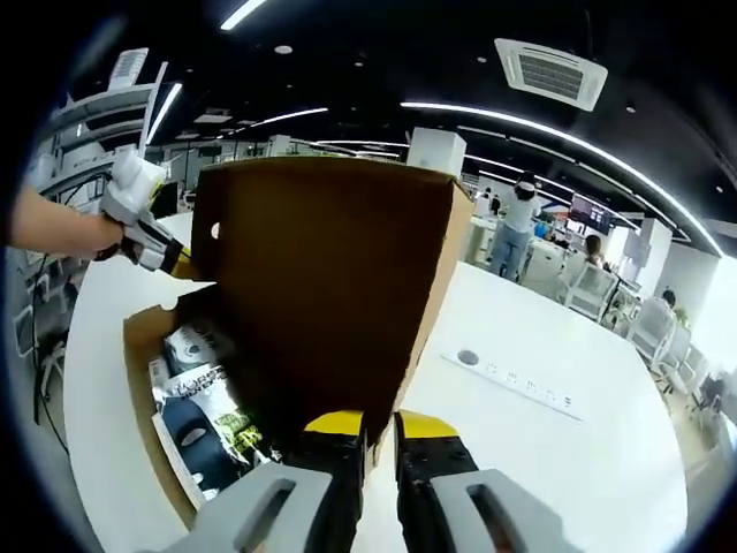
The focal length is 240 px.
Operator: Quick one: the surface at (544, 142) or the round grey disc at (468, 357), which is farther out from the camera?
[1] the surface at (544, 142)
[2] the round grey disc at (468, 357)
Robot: 1
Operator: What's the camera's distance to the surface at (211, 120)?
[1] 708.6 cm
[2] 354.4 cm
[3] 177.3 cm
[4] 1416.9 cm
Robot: 2
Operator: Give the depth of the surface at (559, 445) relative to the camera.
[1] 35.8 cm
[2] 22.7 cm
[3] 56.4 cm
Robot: 2
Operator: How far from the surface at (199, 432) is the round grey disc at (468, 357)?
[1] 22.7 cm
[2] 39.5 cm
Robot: 2
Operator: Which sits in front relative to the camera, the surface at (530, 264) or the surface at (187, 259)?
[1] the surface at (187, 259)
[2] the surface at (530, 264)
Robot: 1
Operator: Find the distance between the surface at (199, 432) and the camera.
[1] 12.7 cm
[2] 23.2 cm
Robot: 1
